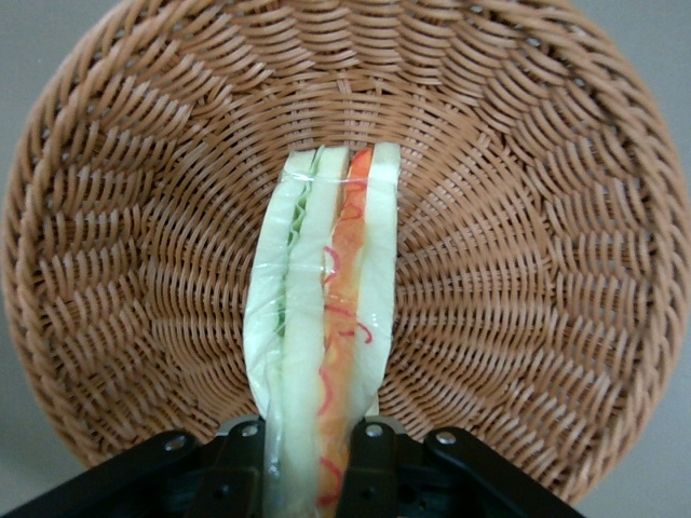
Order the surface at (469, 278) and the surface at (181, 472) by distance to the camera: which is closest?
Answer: surface at (181, 472)
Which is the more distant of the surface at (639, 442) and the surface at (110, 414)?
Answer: surface at (639, 442)
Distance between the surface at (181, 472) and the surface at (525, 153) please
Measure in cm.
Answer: 18.6
